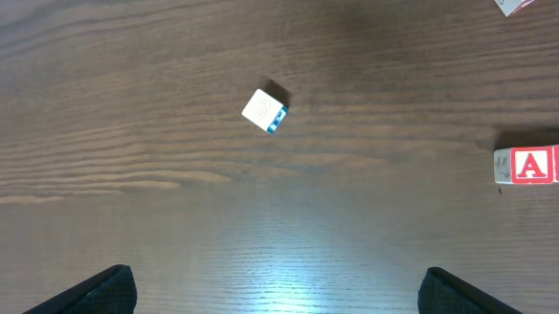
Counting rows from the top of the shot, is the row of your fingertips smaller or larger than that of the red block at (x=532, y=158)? larger
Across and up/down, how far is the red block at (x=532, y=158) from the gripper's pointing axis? right by 20.9 centimetres; down by 2.6 centimetres
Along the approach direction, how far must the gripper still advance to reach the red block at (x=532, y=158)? 15.8 centimetres
